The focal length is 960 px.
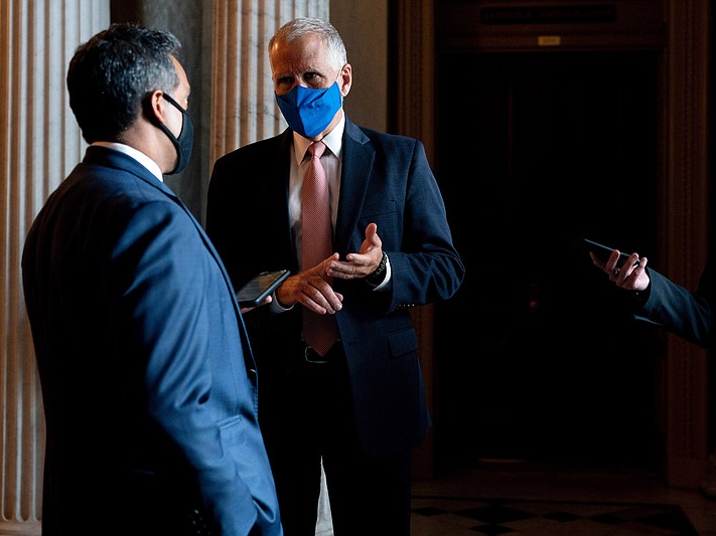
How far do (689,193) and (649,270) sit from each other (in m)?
3.59

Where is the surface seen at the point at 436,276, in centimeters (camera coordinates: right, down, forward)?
(21, 2, 259)

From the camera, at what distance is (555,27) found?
650cm

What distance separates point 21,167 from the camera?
3.73 metres

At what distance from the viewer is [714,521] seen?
16.9 feet

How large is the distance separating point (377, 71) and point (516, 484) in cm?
270

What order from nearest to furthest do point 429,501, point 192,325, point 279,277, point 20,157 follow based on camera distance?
point 192,325 → point 279,277 → point 20,157 → point 429,501

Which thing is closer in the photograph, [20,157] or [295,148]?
[295,148]

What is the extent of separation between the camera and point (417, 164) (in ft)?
8.78

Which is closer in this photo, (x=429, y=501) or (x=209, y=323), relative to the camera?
(x=209, y=323)

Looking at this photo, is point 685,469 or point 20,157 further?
point 685,469

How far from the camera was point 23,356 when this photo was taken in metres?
3.76

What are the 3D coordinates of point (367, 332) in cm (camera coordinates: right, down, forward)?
(2, 17, 253)

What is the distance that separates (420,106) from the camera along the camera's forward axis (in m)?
6.15

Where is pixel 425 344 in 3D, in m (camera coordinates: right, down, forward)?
(0.44, 0.50, 6.20)

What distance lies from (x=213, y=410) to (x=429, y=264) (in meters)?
1.05

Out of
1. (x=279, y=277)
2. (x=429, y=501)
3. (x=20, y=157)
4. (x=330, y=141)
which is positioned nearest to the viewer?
(x=279, y=277)

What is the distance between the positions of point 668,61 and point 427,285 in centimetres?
424

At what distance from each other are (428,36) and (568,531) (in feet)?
10.3

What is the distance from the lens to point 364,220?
258cm

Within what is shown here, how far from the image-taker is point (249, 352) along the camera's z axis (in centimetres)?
182

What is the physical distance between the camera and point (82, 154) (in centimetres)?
386

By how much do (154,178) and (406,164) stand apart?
42.7 inches
